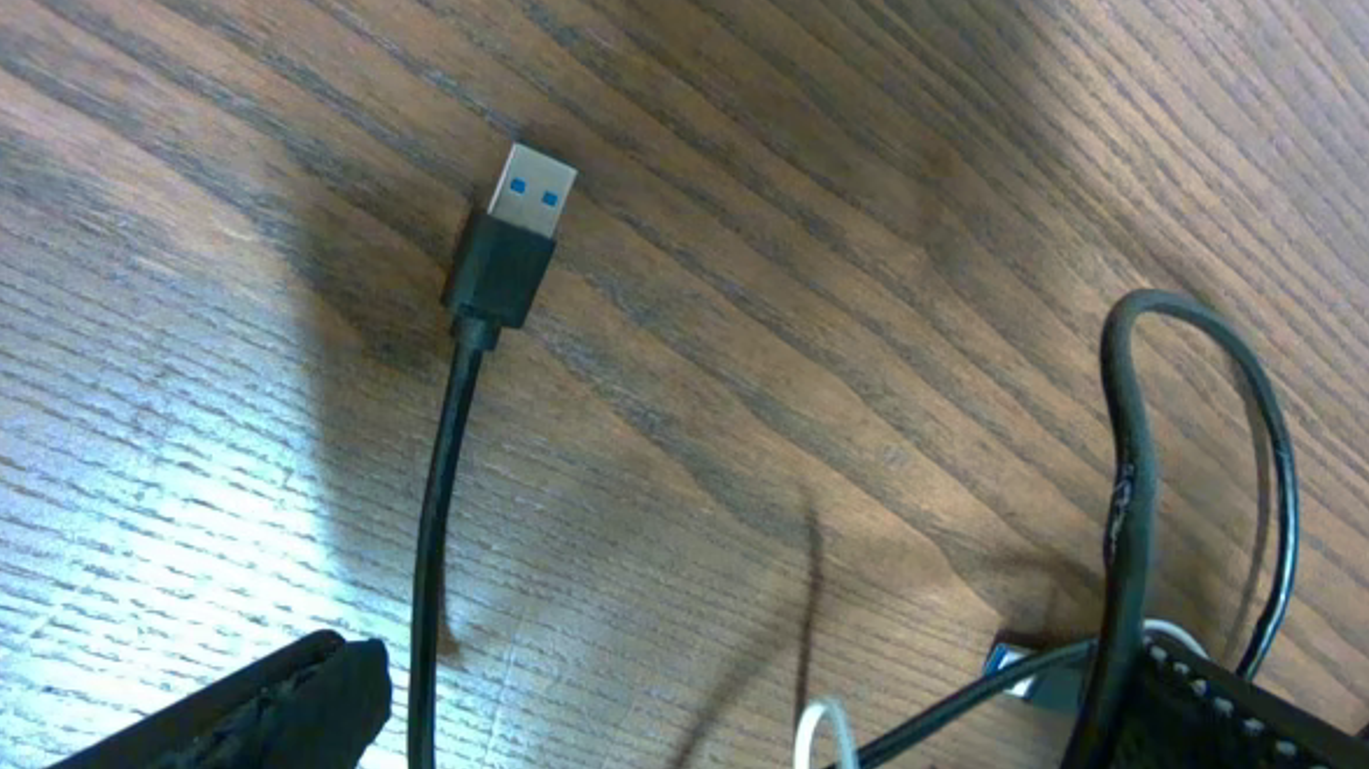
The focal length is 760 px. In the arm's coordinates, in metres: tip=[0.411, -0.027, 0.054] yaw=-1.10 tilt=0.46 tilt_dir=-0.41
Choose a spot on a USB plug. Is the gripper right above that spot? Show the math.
USB plug: pixel (511, 236)
Where the gripper would land: (623, 527)
Error right in the image ≈ -0.020 m
Error up in the image ≈ 0.057 m
Image right, in the arm's axes = (cos(yaw), sin(yaw)) = (cos(-1.10), sin(-1.10)) = (0.454, -0.891)
Image up, in the arm's axes = (-sin(yaw), cos(yaw)) = (0.891, 0.454)
Move = error right × image right + error up × image up = -0.020 × (0.454, -0.891) + 0.057 × (0.891, 0.454) = (0.042, 0.044) m
Target = tip + move = (0.411, -0.027) + (0.042, 0.044) = (0.453, 0.017) m
Distance to move = √(0.042² + 0.044²) = 0.061 m
Lined up (within 0.02 m)? 0.061 ≥ 0.02, so no
